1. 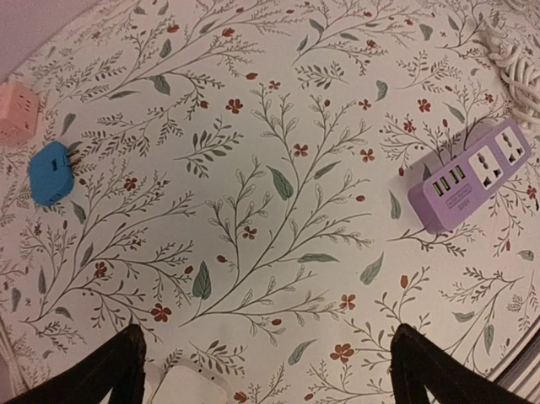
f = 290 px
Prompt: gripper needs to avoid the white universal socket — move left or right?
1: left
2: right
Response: 1

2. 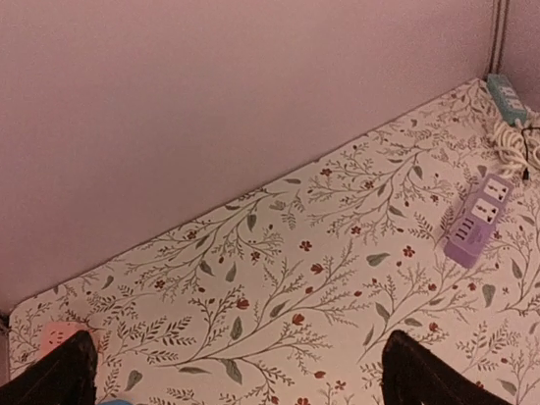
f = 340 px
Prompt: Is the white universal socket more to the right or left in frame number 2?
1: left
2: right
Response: 2

